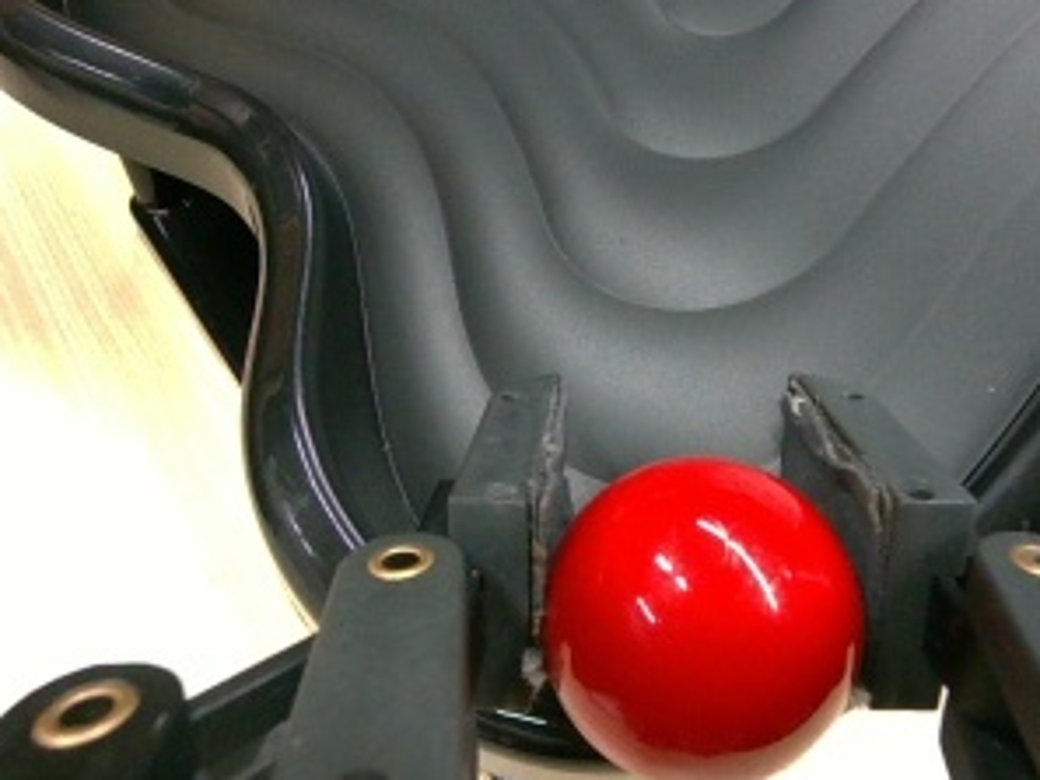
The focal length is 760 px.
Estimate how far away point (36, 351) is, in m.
0.247
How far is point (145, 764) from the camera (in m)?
0.053
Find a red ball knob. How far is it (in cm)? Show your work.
Pixel: (702, 620)
Opposite edges: (544, 624), (863, 624)
Size in the image = 863 − 544 = 319 px
Real size ≈ 3.3 cm
Distance from the camera = focal length × real size ÷ size in the image = 760 × 3.3 ÷ 319 = 7.9 cm
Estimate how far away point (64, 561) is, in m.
0.208
